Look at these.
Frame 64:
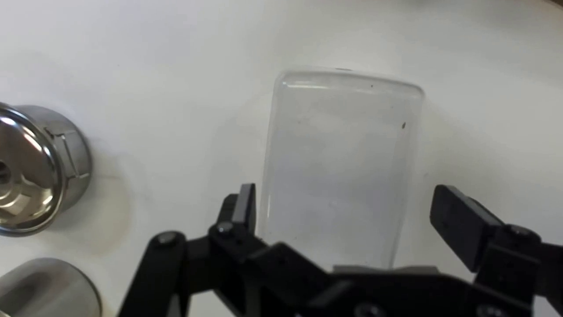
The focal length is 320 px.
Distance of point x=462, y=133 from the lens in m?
0.223m
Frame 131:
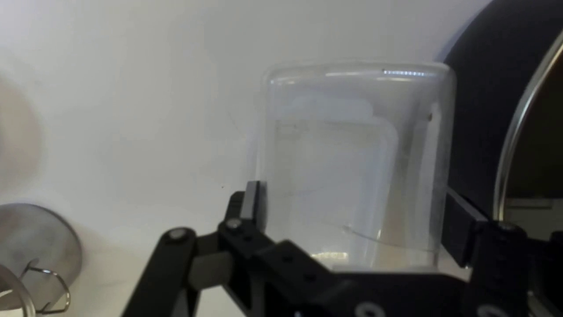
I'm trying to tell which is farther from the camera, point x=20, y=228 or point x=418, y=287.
Point x=20, y=228
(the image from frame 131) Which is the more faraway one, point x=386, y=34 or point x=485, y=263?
Point x=386, y=34
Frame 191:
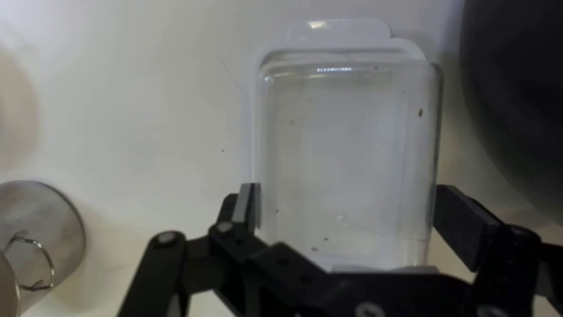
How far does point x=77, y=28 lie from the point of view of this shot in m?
0.216m
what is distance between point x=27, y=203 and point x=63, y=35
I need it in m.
0.118m
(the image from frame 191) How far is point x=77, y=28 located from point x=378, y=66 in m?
0.198m
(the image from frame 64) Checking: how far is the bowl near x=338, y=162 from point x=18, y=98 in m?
0.255m
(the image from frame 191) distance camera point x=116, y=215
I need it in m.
0.246m
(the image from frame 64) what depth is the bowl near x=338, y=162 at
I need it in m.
0.236m
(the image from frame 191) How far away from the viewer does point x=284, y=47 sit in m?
0.196m
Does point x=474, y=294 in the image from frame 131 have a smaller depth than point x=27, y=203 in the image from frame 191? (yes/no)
Yes
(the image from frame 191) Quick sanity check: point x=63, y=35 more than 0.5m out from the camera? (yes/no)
No
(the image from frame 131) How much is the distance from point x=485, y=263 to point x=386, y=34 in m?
0.185m
